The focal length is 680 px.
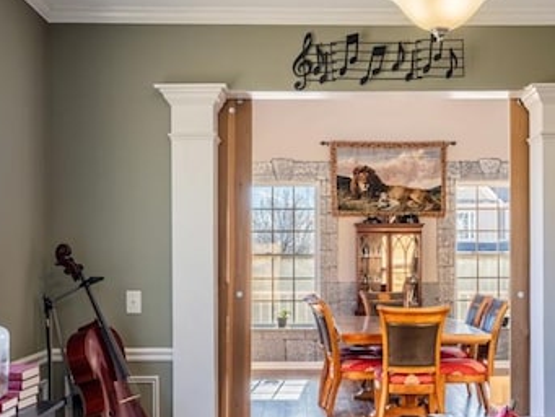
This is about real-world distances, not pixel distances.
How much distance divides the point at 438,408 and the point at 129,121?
315 cm

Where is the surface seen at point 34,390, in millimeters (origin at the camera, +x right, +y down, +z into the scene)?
(-920, 693, 2619)

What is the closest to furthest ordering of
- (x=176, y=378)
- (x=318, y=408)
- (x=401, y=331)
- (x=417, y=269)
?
(x=176, y=378) → (x=401, y=331) → (x=318, y=408) → (x=417, y=269)

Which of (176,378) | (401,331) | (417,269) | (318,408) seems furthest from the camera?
(417,269)

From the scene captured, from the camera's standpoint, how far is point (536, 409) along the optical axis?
11.9ft

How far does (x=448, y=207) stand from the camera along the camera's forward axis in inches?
313

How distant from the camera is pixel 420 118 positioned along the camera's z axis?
8027 mm

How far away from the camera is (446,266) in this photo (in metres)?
7.92

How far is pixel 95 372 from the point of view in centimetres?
323

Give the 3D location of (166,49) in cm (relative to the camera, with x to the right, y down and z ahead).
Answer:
(-61, -87, 390)

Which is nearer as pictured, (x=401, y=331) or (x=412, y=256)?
(x=401, y=331)

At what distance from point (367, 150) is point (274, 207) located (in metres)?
1.30

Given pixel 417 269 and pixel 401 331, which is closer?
pixel 401 331

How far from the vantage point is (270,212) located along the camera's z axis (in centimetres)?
824

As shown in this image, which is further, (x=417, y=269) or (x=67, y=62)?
(x=417, y=269)

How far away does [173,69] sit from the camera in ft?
12.8

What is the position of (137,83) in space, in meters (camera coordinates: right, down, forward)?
(-0.77, -0.68, 3.89)

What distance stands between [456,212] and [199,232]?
16.3ft

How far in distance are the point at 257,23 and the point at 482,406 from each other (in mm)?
3738

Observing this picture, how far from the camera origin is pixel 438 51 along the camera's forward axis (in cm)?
379

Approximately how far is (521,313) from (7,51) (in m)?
3.02

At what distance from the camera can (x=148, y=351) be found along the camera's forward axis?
3761mm

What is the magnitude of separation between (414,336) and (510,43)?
89.7 inches
